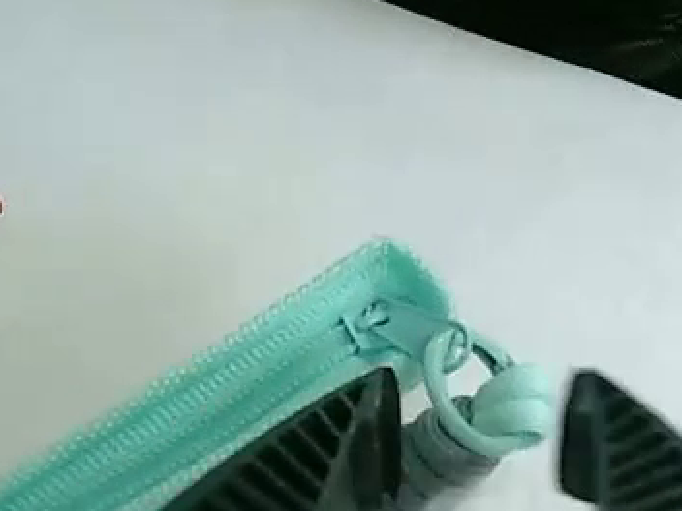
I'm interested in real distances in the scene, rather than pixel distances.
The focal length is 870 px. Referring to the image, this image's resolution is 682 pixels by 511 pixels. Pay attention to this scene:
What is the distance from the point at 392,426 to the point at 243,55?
1.173ft

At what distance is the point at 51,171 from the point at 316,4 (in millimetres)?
164

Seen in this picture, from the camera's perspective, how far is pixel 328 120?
44.3cm

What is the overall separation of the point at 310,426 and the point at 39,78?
373 mm

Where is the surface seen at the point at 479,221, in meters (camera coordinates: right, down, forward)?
(0.066, -0.016, 0.415)

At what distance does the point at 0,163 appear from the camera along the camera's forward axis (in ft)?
1.400

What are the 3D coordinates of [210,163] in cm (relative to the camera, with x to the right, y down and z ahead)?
(-6.2, -4.4, 42.9)

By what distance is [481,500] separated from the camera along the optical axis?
0.349 meters

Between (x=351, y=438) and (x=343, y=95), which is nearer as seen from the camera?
(x=351, y=438)

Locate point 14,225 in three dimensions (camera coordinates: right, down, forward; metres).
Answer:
(-0.144, -0.013, 0.410)

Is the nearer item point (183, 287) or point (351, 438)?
point (351, 438)

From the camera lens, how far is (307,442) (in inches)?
4.71

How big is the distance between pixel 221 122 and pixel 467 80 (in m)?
0.129

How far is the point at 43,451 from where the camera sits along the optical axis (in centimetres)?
35.8

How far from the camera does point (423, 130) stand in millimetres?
442

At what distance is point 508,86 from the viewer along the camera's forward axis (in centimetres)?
45.6

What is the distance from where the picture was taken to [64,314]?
0.389 m

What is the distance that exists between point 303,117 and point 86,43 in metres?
0.117

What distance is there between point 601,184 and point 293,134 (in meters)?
0.155

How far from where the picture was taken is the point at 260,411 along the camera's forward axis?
0.582 ft
